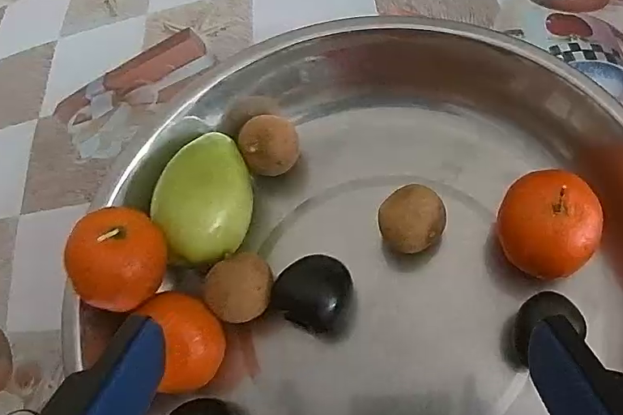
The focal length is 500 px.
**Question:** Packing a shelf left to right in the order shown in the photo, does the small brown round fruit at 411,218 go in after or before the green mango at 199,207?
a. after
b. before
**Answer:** a. after

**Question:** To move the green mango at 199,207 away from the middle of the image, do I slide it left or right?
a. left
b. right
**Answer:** a. left

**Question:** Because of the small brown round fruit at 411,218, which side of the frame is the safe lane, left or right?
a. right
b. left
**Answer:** b. left

